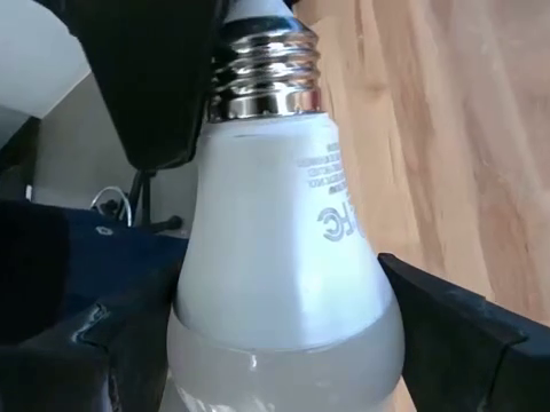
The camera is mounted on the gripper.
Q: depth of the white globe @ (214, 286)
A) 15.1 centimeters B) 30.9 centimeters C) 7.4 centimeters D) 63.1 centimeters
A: C) 7.4 centimeters
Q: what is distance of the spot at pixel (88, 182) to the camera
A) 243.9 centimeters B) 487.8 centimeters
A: A) 243.9 centimeters
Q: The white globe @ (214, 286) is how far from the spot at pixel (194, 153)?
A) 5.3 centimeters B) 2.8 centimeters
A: B) 2.8 centimeters
